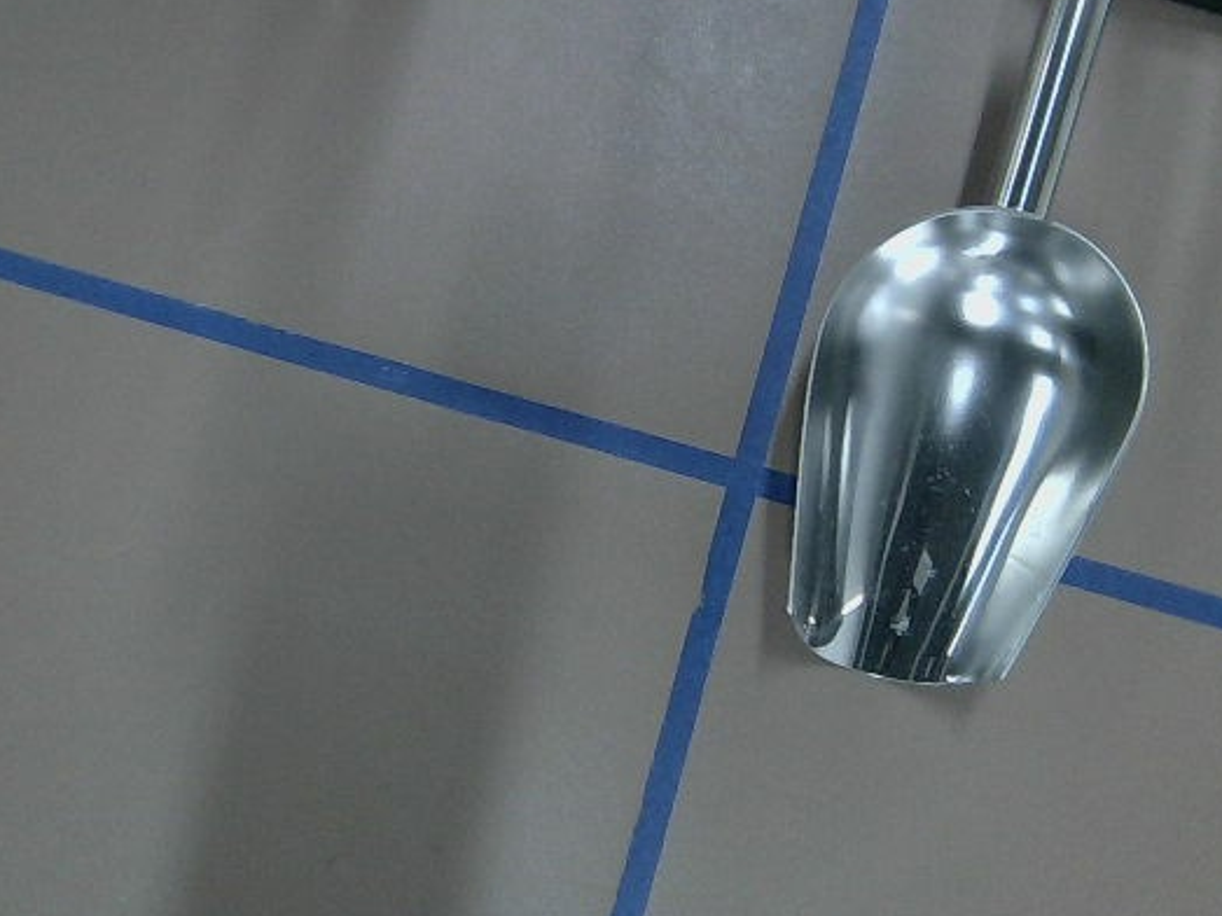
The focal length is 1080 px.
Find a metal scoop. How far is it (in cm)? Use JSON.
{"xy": [977, 384], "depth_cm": 31.7}
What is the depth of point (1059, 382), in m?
0.314
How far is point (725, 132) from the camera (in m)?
0.367
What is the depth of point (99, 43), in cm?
36.7
